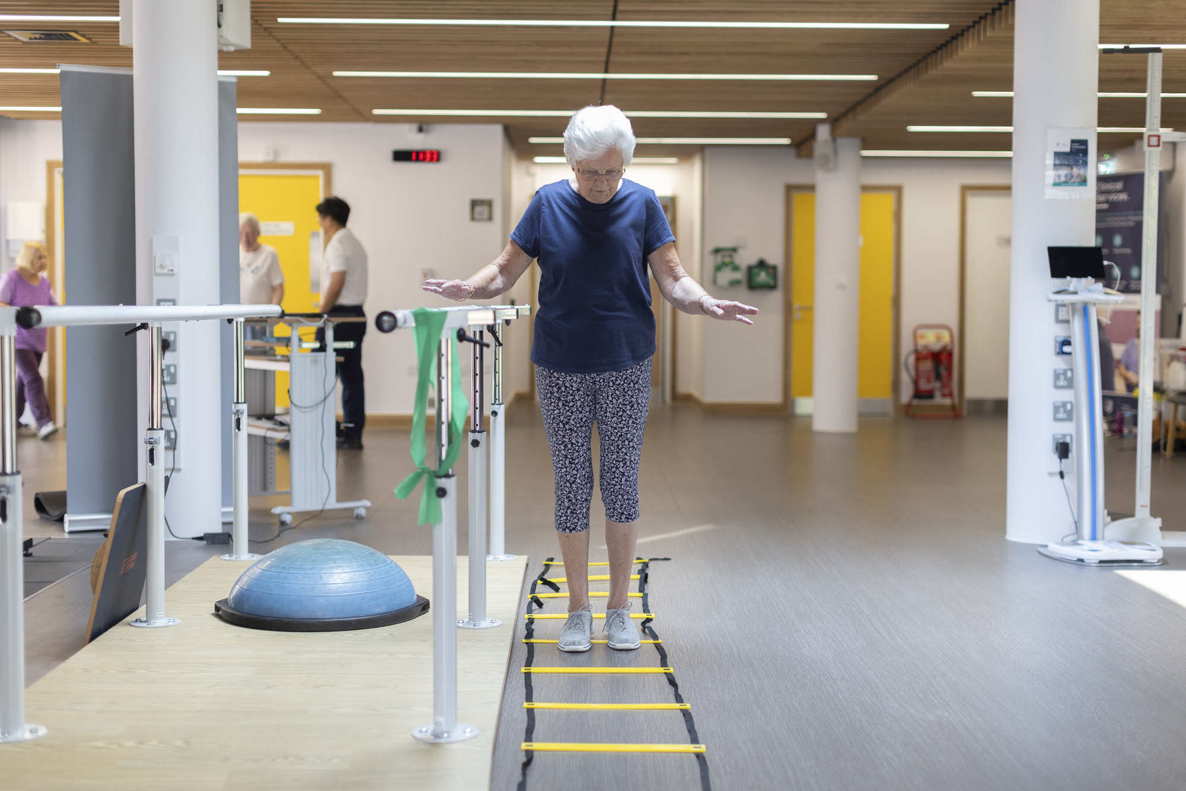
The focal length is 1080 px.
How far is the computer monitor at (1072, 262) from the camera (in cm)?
452.0
